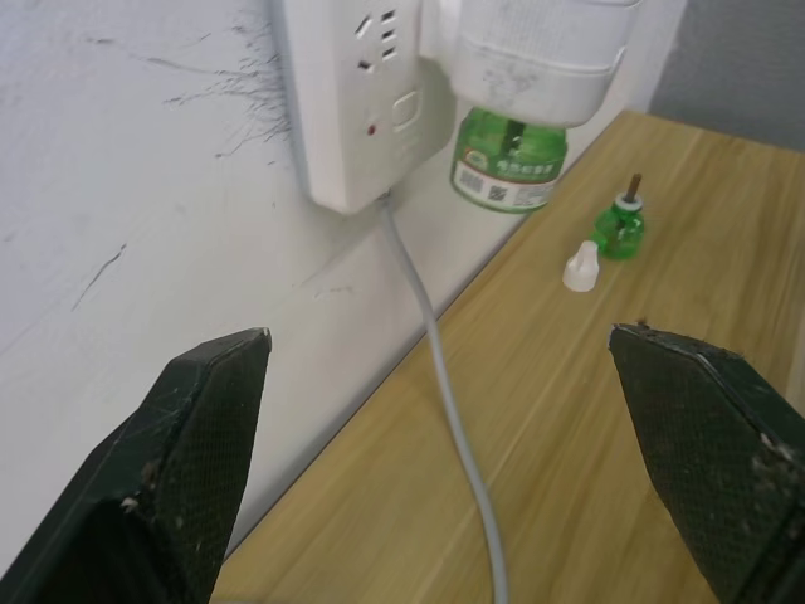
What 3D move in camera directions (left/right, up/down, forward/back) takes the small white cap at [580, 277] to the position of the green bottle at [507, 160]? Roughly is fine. Left by 0.11 m, up by 0.04 m, back by 0.21 m.
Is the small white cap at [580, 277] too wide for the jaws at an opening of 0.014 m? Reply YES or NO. YES.
